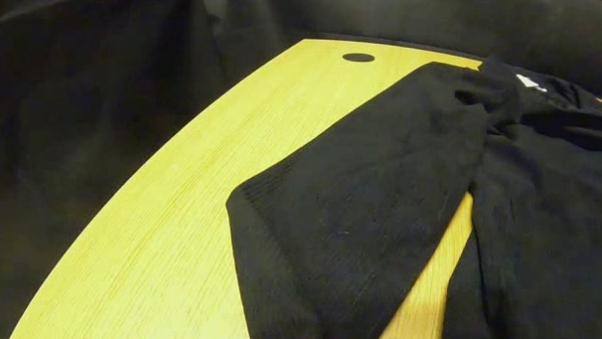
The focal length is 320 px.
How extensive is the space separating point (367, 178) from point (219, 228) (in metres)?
0.11

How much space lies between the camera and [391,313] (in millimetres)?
134

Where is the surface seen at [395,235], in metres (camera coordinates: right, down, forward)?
(0.055, 0.042, 0.173)

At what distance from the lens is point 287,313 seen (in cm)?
13.2

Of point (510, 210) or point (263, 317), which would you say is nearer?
point (263, 317)

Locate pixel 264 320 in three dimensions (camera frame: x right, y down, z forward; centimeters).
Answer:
(-1.8, 7.9, 13.1)

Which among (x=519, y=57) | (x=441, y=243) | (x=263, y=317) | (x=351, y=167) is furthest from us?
(x=519, y=57)

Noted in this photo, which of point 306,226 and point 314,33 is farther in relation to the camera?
point 314,33

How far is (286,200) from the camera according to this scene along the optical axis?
0.20m

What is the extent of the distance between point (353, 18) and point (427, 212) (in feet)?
2.17

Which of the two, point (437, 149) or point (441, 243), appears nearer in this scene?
point (441, 243)

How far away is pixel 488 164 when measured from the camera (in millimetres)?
217

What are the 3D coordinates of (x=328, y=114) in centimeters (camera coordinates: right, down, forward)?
(2.7, -6.3, 31.0)

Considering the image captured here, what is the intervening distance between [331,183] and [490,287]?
12.6 centimetres

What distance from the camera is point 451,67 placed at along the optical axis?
390mm

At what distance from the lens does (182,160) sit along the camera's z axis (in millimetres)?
257

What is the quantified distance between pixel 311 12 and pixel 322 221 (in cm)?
69.9

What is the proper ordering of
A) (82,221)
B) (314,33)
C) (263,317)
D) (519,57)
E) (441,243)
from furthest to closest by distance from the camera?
(314,33)
(519,57)
(82,221)
(441,243)
(263,317)

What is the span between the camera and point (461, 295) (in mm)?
137

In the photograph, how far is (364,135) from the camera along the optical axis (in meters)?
0.26

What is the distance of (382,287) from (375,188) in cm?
8.1

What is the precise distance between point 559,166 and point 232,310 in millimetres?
283

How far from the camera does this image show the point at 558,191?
7.19 inches
